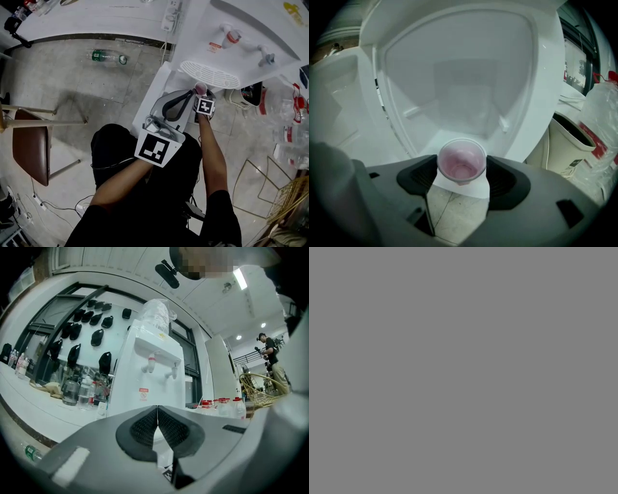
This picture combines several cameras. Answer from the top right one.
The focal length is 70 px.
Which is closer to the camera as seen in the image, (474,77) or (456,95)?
(474,77)

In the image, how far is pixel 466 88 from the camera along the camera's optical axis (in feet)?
0.640

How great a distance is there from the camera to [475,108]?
0.217 metres

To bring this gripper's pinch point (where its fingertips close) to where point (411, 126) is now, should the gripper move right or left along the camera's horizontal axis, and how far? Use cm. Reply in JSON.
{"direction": "left", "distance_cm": 13.0}

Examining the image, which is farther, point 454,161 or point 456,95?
point 456,95

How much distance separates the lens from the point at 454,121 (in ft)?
0.850

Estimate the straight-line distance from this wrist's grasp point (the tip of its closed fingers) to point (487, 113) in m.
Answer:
0.153

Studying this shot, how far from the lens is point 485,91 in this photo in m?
0.185

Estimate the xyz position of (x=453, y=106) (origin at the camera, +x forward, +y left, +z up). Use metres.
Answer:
(0.232, 0.031, 0.048)

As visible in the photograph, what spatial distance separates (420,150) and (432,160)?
6.91 inches

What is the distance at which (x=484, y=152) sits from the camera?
9.2 cm

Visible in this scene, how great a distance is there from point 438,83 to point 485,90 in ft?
0.468

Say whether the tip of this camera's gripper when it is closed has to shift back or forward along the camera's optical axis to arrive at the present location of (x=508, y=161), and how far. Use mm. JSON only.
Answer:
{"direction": "back", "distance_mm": 46}

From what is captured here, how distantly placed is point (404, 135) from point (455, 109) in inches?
6.57

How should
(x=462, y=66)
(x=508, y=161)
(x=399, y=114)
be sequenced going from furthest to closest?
(x=462, y=66)
(x=399, y=114)
(x=508, y=161)

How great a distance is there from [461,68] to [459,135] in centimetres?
22.0

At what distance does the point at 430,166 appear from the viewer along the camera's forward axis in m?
0.069

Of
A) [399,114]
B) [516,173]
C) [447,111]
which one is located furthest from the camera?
[447,111]

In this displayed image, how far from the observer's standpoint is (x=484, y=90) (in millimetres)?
185

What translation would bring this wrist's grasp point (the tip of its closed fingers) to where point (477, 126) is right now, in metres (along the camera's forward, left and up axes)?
(0.140, -0.053, 0.035)

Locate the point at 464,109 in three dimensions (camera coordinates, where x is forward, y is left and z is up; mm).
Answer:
(229, -2, 37)

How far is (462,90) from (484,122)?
122mm

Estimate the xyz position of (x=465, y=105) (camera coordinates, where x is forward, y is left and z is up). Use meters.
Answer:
(0.222, -0.005, 0.048)

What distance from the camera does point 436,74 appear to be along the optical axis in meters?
0.192

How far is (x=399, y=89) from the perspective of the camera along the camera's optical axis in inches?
4.70

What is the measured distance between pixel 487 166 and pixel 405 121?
0.626ft

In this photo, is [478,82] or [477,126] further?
[477,126]
